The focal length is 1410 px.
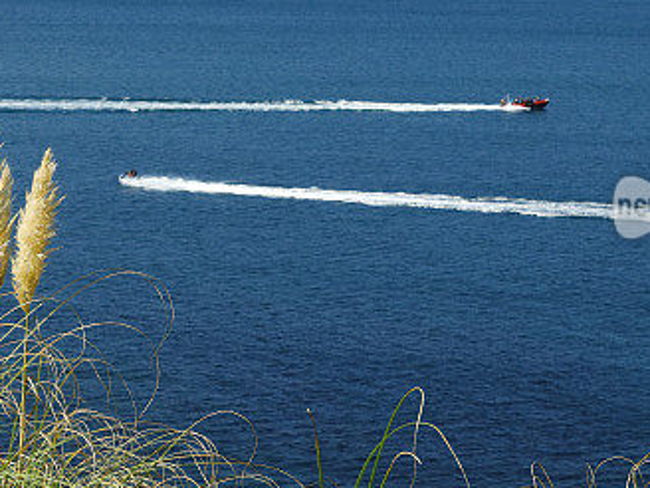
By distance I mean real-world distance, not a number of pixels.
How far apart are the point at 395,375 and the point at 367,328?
3.65 m

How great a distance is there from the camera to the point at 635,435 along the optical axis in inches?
1202

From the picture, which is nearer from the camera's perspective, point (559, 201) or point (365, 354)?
point (365, 354)

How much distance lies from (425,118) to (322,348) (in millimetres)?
31571

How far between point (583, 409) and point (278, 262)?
13.1m

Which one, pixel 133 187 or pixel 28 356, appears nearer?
pixel 28 356

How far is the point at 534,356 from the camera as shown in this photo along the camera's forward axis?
116 feet

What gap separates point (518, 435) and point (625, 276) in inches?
529

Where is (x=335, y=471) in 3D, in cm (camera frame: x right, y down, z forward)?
(21, 447, 2796)

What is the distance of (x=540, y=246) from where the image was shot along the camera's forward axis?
4523cm

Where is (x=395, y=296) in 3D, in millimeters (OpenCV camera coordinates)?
(1972, 1475, 39937)

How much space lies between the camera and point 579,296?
1591 inches

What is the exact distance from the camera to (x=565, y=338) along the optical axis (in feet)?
121

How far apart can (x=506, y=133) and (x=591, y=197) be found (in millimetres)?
11357

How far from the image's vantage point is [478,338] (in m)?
36.5

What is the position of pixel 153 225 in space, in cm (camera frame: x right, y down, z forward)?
(-563, -62, 4607)

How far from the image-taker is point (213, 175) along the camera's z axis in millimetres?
53030

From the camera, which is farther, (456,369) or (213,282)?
(213,282)

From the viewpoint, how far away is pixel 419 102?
6876 centimetres

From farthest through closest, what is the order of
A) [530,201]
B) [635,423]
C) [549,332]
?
[530,201] → [549,332] → [635,423]

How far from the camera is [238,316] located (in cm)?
3772

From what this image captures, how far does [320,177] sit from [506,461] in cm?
2548

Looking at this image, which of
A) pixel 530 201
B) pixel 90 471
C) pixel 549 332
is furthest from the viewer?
pixel 530 201
